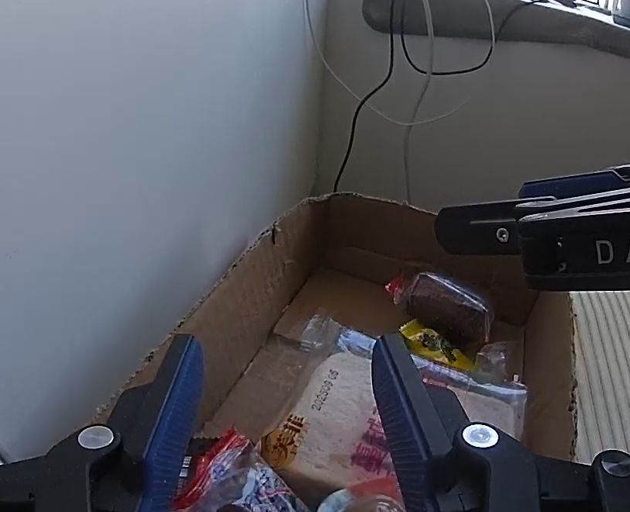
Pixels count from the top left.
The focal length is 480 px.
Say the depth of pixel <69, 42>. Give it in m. 0.141m
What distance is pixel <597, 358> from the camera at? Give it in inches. 11.1in
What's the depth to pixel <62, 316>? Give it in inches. 6.8in
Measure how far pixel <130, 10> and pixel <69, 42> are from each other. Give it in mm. 43mm
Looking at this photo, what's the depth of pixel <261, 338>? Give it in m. 0.273m
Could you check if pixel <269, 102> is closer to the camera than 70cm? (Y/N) Y
